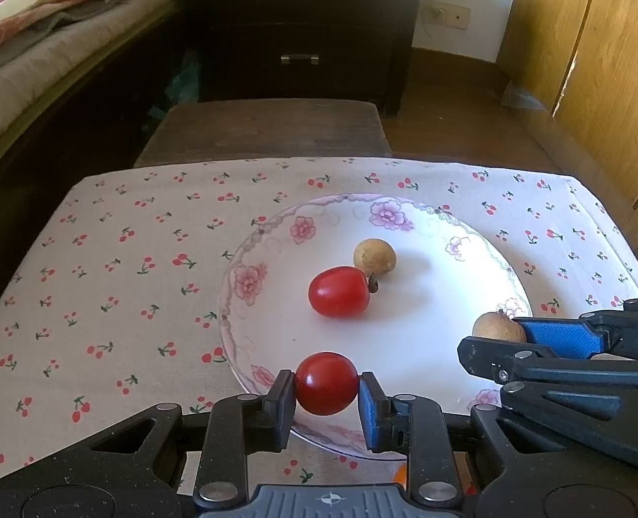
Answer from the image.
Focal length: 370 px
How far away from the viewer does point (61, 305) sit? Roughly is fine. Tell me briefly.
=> Point (61, 305) sits about 9 in away.
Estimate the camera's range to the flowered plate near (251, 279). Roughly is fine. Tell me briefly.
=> Approximately 9 in.
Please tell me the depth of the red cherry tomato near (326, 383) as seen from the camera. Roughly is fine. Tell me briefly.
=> I'd estimate 5 in.
